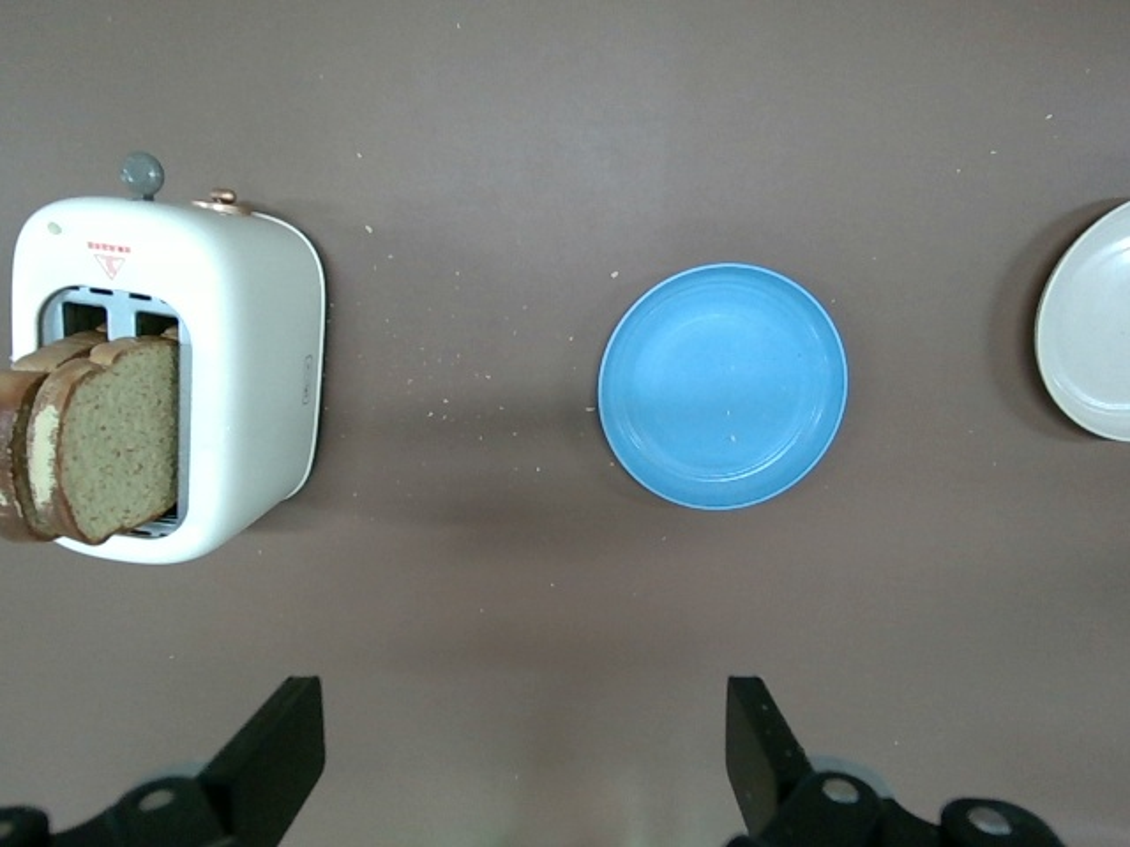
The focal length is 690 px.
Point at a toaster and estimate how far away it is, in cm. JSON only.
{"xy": [214, 269], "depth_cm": 38.9}
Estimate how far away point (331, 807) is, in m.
0.665
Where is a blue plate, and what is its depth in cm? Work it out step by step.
Location: (724, 369)
Edge pixels: (599, 387), (846, 387)
Span in the image = 846 - 599 = 247 px
True span ≈ 19.8 cm
Depth = focal length · true span / span in the image = 690 · 19.8 / 247 = 55.3 cm
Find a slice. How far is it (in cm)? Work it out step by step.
Location: (103, 415)
Edge pixels: (102, 344), (102, 540)
Span in the image = 540 - 344 = 196 px
True span ≈ 10.8 cm
Depth = focal length · true span / span in the image = 690 · 10.8 / 196 = 38.0 cm
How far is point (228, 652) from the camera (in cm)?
62.4
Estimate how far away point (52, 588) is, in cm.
60.8
